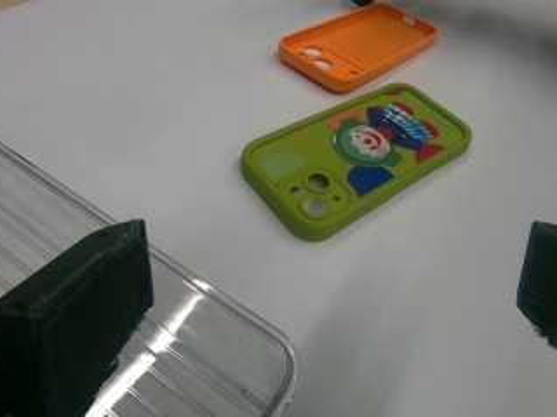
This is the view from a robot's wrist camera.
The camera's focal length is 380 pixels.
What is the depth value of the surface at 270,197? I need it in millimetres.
Maybe 208 millimetres.
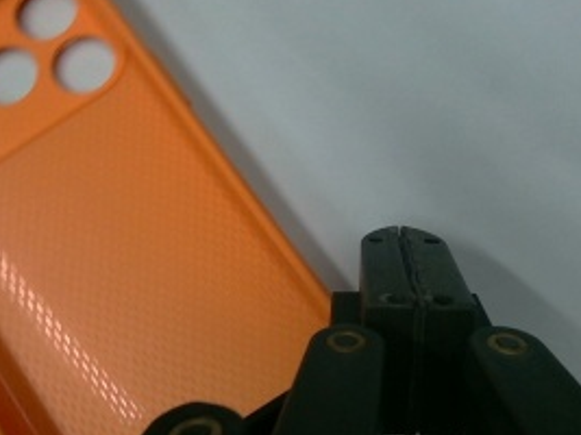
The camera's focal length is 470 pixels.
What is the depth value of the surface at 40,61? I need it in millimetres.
Maybe 140 millimetres.
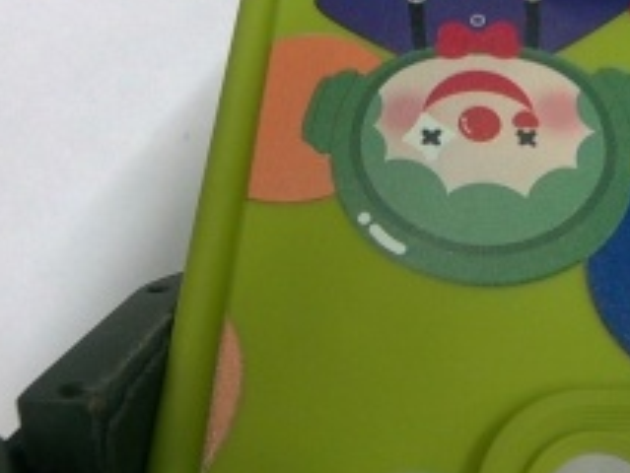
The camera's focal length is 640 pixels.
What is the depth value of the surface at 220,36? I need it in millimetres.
Maybe 206 millimetres.
